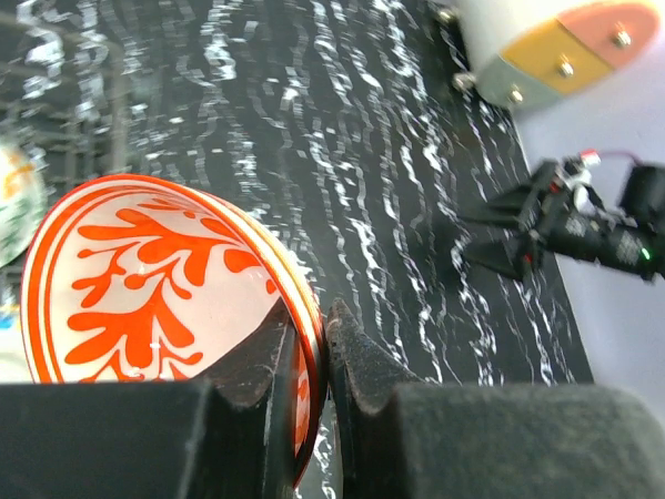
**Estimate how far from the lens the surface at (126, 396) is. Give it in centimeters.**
3.3 centimeters

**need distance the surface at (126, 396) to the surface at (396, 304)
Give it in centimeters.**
49.9 centimeters

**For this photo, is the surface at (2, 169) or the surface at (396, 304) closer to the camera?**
the surface at (2, 169)

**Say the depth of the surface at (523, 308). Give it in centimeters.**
65.4 centimeters

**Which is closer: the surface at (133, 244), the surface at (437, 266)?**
the surface at (133, 244)

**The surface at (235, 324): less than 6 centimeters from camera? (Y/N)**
N

